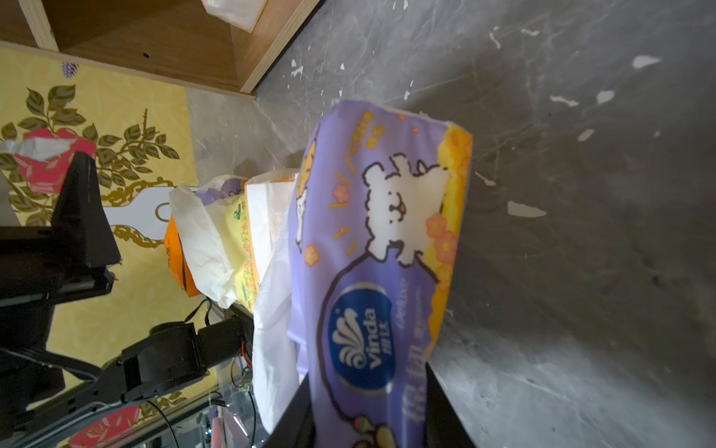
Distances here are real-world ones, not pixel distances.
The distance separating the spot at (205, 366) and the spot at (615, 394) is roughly 47 cm.
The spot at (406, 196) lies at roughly 7 cm from the camera.
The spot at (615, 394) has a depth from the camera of 11 cm.
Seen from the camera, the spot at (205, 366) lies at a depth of 39 cm.
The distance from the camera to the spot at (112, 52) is 23 cm.
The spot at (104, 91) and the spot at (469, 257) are 77 cm apart.
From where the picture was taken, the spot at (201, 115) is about 49 cm away.
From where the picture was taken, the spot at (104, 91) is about 53 cm away.
